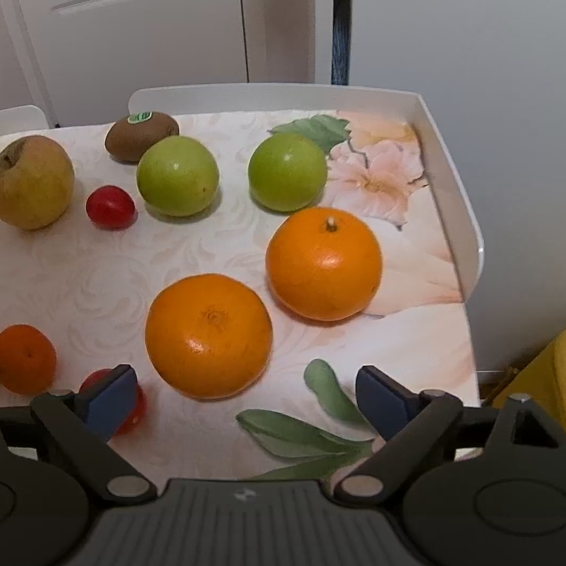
Depth comparison of the large orange and the kiwi: the farther is the kiwi.
The large orange is approximately 58 mm in width.
The straight-line distance between the large orange at (x=209, y=336) and the yellowish apple at (x=30, y=182) is 176 mm.
